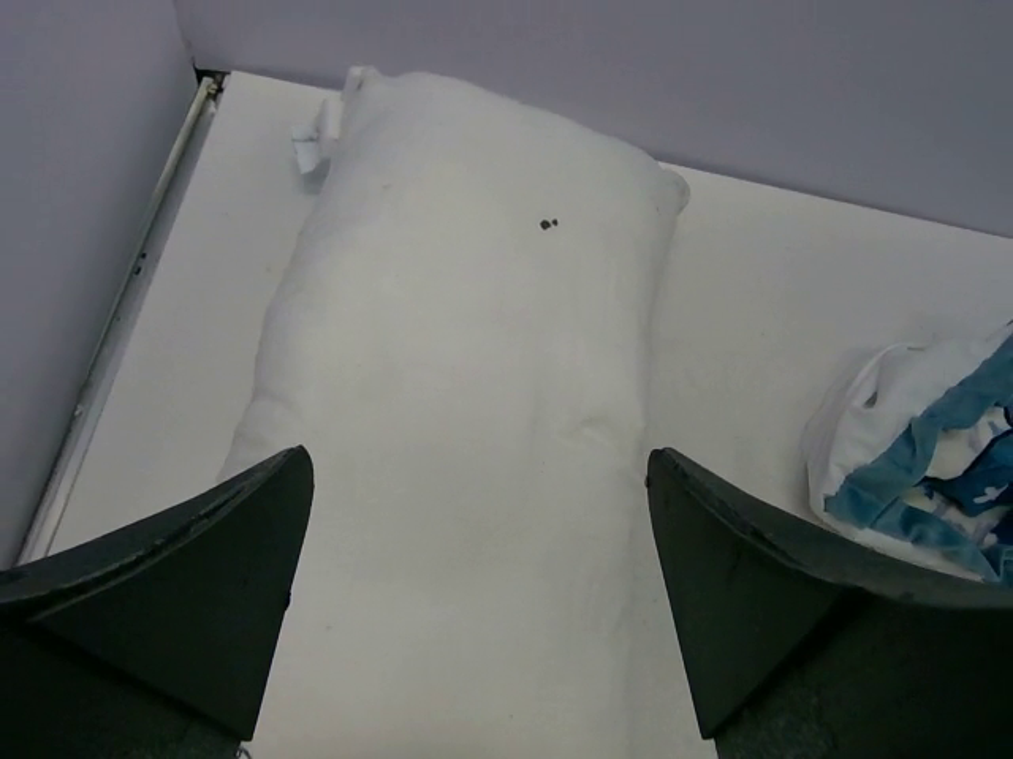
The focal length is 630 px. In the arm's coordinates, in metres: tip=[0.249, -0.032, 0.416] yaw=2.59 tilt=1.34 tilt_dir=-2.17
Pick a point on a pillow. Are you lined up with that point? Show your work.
Pillow: pixel (477, 317)
Going straight down, the gripper lands at: (421, 585)
Gap right in the picture ≈ 0.025 m
Gap up in the picture ≈ 0.170 m
Picture right, in the arm's axes = (cos(yaw), sin(yaw)) = (cos(2.59), sin(2.59)) = (-0.852, 0.524)
Picture up, in the arm's axes = (-sin(yaw), cos(yaw)) = (-0.524, -0.852)
Move = gap right × picture right + gap up × picture up = 0.025 × (-0.852, 0.524) + 0.170 × (-0.524, -0.852) = (-0.110, -0.132) m
New position = tip + move = (0.249, -0.032) + (-0.110, -0.132) = (0.139, -0.164) m
Distance to move = √((-0.110)² + (-0.132)²) = 0.172 m
Lined up (within 0.02 m)? 0.172 ≥ 0.02, so no
